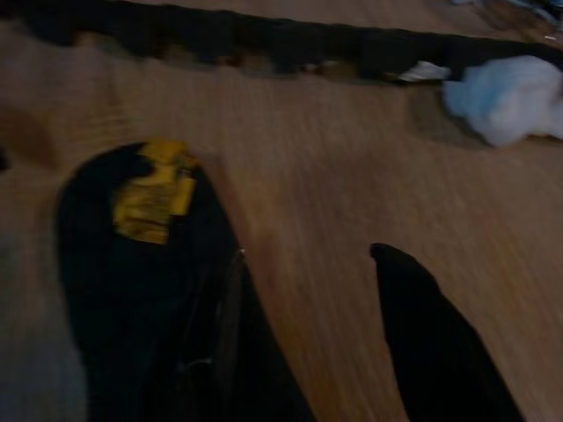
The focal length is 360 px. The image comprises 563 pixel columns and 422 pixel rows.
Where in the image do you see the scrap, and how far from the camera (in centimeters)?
(153, 189), 16.0 centimeters

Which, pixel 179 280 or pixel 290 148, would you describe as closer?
pixel 179 280

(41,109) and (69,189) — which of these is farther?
(41,109)

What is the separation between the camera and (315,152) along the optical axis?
21.2 cm

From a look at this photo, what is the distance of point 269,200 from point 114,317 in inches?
3.60

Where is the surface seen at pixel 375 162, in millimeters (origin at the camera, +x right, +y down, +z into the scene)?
(54, -26, 211)

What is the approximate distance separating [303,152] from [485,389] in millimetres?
164

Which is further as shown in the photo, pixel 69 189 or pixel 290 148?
pixel 290 148

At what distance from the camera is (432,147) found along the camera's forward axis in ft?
0.721

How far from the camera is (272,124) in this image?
0.222 m

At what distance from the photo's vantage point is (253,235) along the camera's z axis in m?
0.182

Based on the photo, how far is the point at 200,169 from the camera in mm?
176

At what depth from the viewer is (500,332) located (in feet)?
0.525

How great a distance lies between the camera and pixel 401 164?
21.1cm

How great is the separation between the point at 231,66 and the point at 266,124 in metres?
0.056

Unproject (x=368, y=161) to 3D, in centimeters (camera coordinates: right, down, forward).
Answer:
(5.0, -2.6, 21.1)

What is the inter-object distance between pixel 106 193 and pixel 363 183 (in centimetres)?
13.1

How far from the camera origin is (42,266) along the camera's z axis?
0.540 ft
